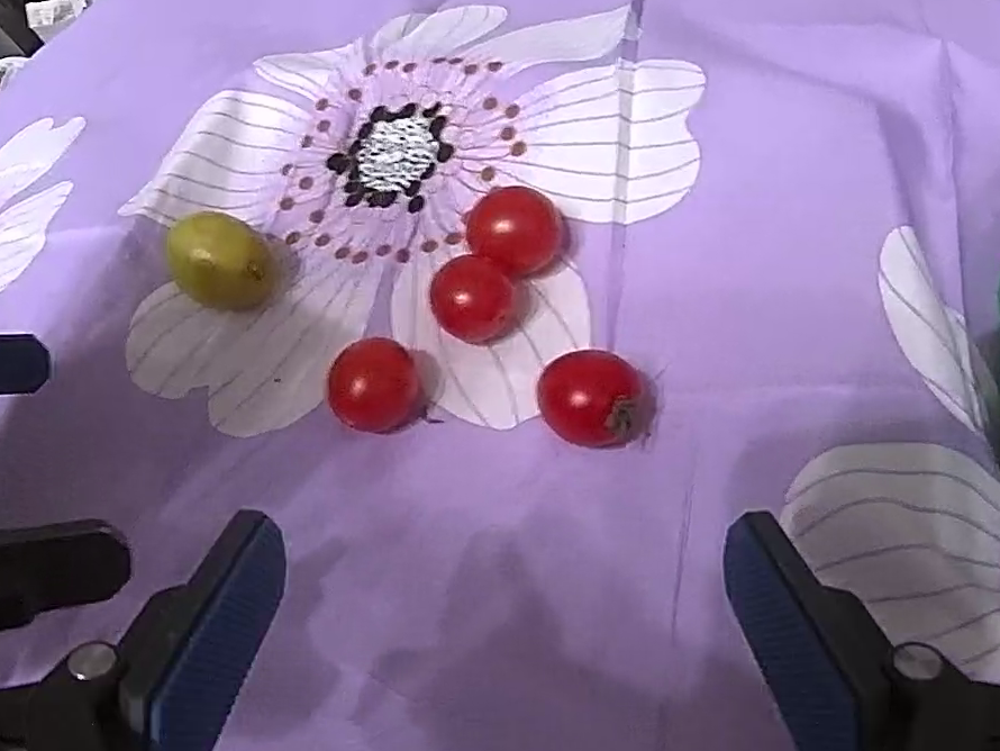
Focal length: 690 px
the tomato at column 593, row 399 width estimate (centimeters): 3
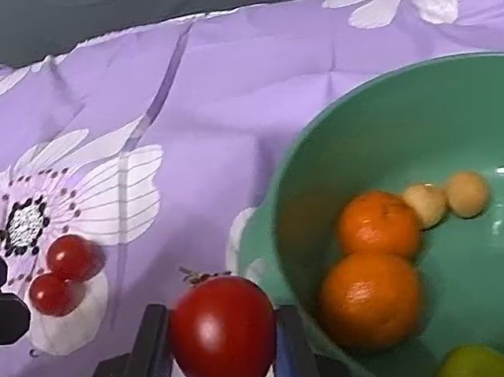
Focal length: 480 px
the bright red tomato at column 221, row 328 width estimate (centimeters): 3
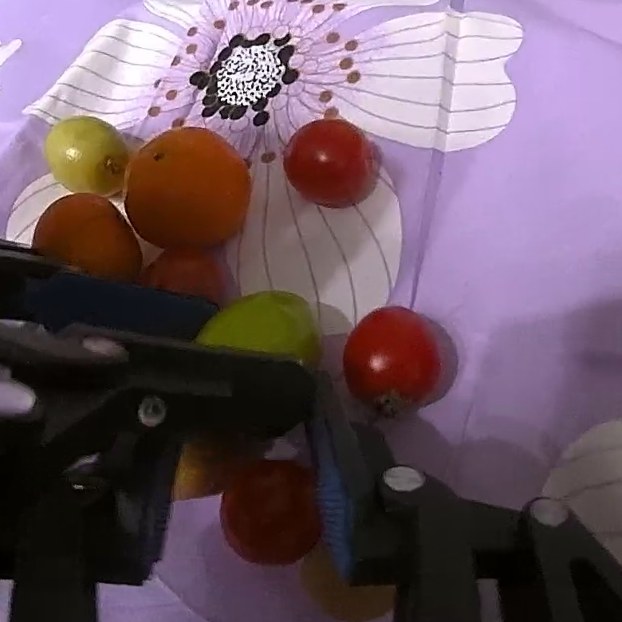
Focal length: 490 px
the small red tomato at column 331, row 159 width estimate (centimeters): 3
